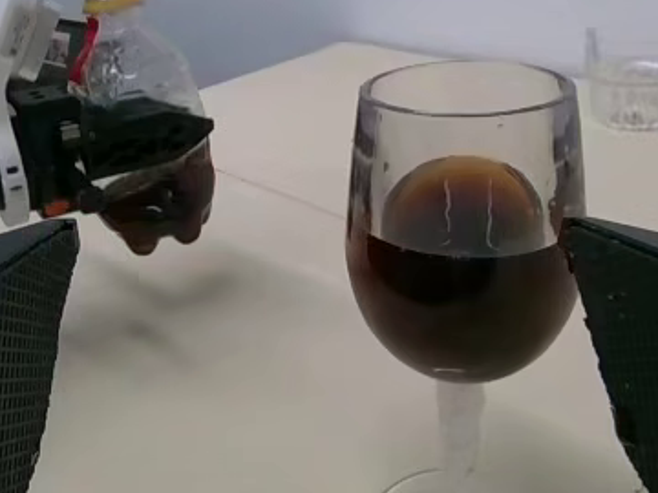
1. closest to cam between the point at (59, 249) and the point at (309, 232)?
The point at (59, 249).
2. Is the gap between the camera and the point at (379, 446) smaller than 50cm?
Yes.
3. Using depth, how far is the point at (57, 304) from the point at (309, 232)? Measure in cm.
40.6cm.
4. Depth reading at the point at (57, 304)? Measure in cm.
9.0cm.
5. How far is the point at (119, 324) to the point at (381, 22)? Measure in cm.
62.8cm.
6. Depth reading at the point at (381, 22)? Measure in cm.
90.6cm.
